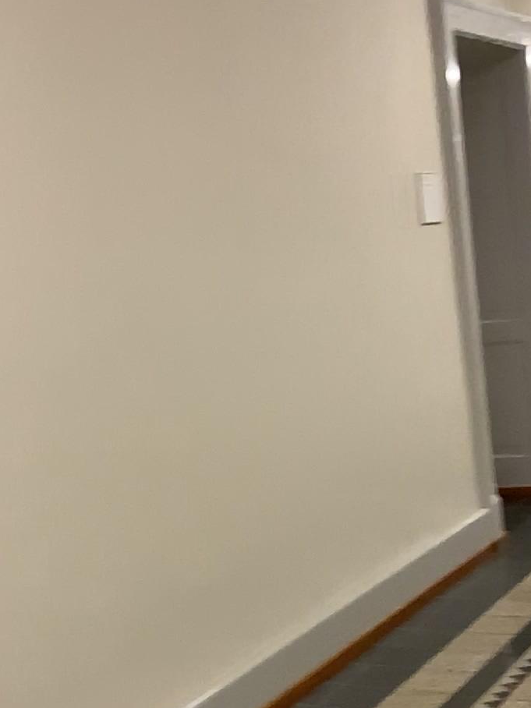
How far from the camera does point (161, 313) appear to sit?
3626 millimetres

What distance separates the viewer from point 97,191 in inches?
134

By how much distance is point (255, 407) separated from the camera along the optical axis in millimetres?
4029

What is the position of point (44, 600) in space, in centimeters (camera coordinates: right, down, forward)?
(-56, 63, 311)

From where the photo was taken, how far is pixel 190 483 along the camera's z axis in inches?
145

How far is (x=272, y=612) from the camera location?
4.03 metres

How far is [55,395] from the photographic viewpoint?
3208 mm

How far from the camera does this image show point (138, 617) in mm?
3423

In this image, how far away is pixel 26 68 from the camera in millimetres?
3202

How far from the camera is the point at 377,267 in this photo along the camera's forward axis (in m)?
4.85
